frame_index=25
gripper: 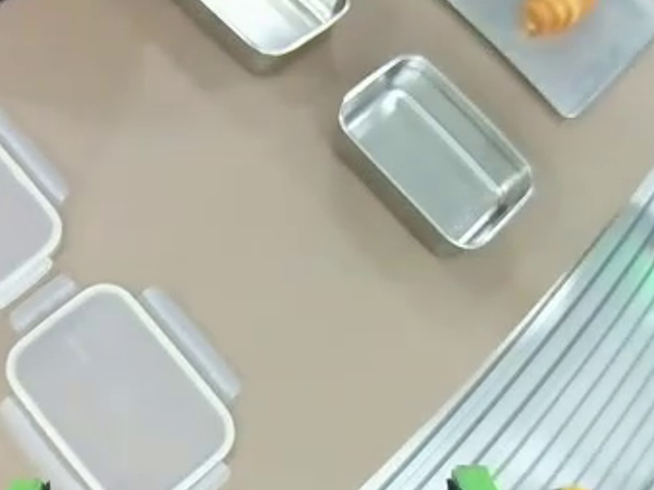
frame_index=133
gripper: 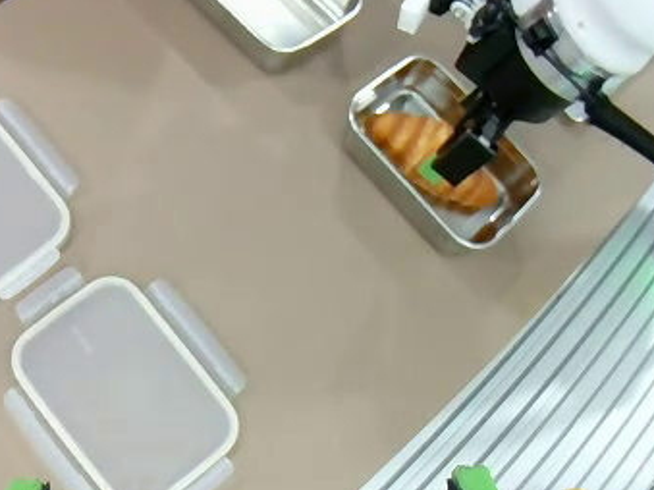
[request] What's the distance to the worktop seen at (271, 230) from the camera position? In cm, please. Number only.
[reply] 63.9
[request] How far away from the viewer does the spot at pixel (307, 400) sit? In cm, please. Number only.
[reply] 59.8
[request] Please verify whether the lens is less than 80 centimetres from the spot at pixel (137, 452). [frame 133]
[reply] Yes
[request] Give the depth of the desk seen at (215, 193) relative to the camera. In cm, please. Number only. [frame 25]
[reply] 63.9
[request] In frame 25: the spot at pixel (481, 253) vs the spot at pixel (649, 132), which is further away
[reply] spot at pixel (649, 132)
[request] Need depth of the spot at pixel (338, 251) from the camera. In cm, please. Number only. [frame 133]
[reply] 64.9
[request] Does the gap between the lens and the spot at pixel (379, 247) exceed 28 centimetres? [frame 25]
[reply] Yes
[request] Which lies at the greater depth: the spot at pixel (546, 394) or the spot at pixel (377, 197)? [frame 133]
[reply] spot at pixel (546, 394)
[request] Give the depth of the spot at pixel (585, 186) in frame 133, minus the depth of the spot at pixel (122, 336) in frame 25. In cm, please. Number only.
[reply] 17.7
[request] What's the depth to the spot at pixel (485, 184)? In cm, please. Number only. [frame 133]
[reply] 68.9
